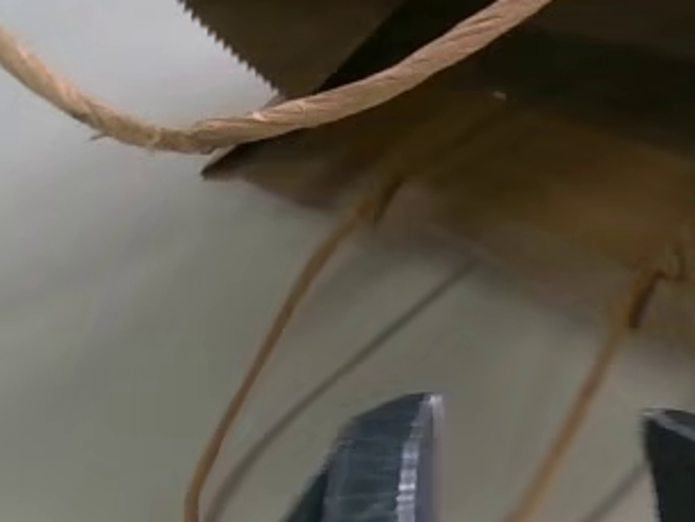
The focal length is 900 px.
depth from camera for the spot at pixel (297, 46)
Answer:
26 centimeters
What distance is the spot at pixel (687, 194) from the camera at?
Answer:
23 centimeters
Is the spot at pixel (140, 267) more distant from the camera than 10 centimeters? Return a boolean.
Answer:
true
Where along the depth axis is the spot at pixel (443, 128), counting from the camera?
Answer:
27 centimeters
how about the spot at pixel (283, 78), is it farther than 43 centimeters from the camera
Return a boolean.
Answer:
false
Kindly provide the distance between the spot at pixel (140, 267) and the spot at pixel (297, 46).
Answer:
8 centimeters
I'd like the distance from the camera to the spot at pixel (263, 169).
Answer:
28 centimeters
